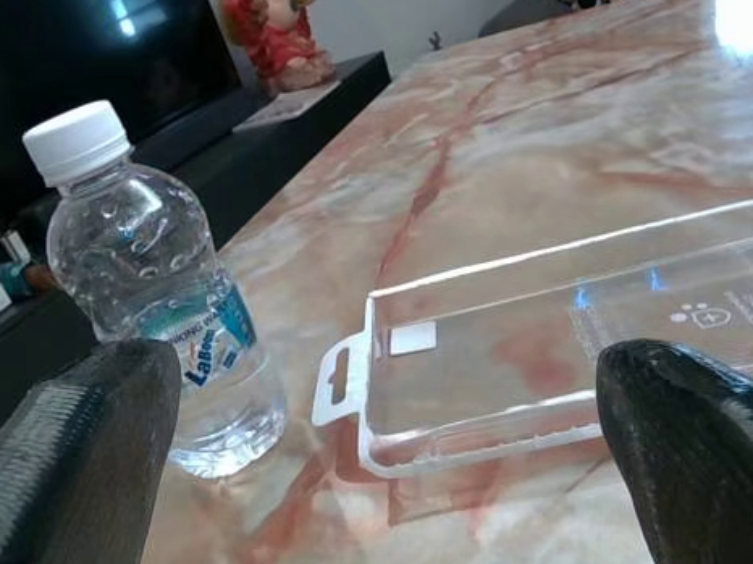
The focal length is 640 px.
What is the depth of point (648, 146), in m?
0.35
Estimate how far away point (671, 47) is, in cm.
48.1
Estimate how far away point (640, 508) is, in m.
0.09
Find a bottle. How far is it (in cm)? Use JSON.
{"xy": [130, 243], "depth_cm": 19.4}
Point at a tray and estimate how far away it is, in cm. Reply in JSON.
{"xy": [471, 362], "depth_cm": 23.6}
